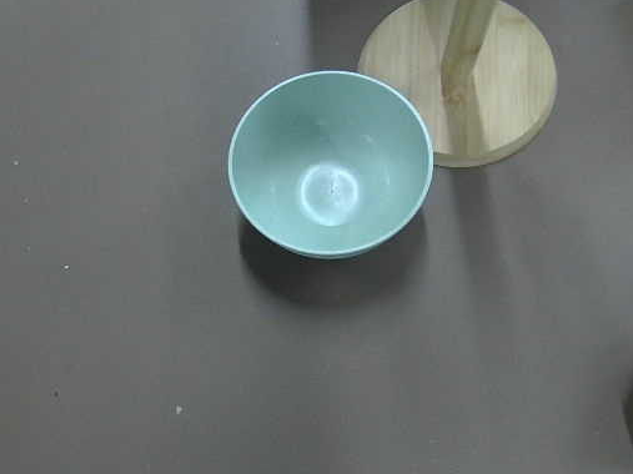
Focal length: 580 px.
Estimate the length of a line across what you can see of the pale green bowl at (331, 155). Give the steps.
Physical size ≈ 13.3 cm
Edge pixels: (229, 164), (432, 164)
Apparent size = 432 - 229 = 203 px
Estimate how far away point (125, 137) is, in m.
0.457
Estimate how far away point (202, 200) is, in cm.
43.7
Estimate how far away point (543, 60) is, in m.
0.437
